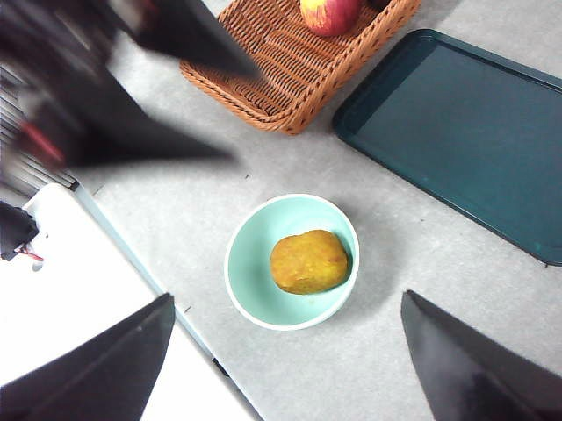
So how far away from us is the point at [480, 277] in this picture?
A. 320.4 centimetres
B. 150.9 centimetres
C. 33.5 centimetres
D. 71.1 centimetres
C.
Which has more distance from the camera: the point at [264, 179] or the point at [309, 383]?
A. the point at [309, 383]
B. the point at [264, 179]
B.
What's the distance to the point at [338, 296] from the camera position?
A. 36.0 centimetres
B. 57.7 centimetres
A.
the depth at the point at [435, 358]?
A. 2.2 centimetres
B. 9.9 centimetres
C. 1.0 centimetres
D. 4.6 centimetres
B.
